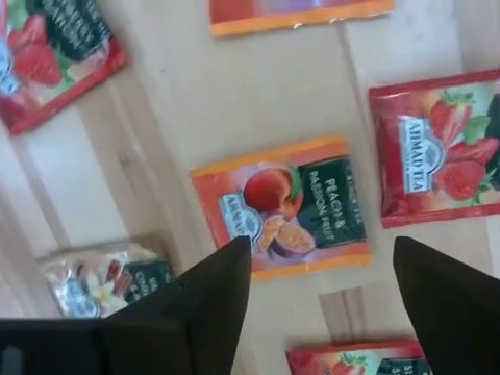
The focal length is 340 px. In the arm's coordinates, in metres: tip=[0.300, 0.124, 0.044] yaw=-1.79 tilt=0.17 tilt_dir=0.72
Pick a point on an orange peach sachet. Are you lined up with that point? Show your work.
Orange peach sachet: at (280, 206)
Spot straight below the gripper: (327, 200)
Offset right in the image ≈ -0.023 m
Offset up in the image ≈ -0.004 m
Image right, in the arm's axes = (cos(yaw), sin(yaw)) = (cos(-1.79), sin(-1.79)) = (-0.217, -0.976)
Image up, in the arm's axes = (-sin(yaw), cos(yaw)) = (0.976, -0.217)
Move = offset right × image right + offset up × image up = -0.023 × (-0.217, -0.976) + (-0.004) × (0.976, -0.217) = (0.001, 0.023) m
New position = tip + move = (0.300, 0.124) + (0.001, 0.023) = (0.301, 0.147) m
Distance to move = √(0.001² + 0.023²) = 0.023 m
Lined up (within 0.02 m)? 0.023 ≥ 0.02, so no
